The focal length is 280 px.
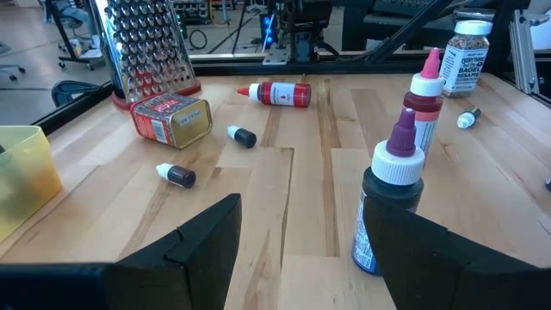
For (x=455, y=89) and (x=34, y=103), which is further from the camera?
(x=34, y=103)

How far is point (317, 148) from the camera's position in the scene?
339 mm

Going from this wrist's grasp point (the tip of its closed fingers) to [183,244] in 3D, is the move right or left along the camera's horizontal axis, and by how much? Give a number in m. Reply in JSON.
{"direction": "left", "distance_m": 0.033}

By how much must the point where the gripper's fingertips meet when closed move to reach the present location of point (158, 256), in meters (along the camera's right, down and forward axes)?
(-0.036, 0.003, -0.049)

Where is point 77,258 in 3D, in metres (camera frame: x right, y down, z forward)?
(-0.162, 0.081, 0.222)

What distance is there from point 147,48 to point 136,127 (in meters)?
0.164

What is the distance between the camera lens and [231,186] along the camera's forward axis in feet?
0.948

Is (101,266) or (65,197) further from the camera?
(65,197)

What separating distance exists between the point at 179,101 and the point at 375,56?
0.388m

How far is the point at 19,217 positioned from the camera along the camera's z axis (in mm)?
253

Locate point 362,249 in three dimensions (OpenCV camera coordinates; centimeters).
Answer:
(5.9, 6.4, 19.3)

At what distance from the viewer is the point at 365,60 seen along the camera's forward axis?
55.7cm

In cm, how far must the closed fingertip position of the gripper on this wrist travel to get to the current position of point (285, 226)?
13.7

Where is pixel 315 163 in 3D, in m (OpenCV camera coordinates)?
(0.042, 0.006, 0.315)

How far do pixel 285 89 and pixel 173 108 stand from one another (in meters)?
0.167

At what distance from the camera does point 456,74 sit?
16.60 inches

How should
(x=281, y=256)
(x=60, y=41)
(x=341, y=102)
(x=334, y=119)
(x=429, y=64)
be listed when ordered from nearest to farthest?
(x=281, y=256)
(x=429, y=64)
(x=334, y=119)
(x=341, y=102)
(x=60, y=41)

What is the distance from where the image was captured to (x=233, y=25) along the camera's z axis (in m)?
4.966

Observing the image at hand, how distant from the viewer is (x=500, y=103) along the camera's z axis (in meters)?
0.418

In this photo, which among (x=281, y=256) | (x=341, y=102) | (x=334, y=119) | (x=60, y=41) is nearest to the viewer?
(x=281, y=256)

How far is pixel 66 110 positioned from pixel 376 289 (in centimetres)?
50.1

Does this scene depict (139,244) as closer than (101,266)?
No

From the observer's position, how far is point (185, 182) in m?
0.282

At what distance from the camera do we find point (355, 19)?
78.7 centimetres

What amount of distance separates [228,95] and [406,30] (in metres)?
0.351

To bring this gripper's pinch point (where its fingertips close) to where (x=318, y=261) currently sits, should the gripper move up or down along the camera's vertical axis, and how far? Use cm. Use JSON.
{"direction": "down", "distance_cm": 5.9}

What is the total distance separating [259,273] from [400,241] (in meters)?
0.146
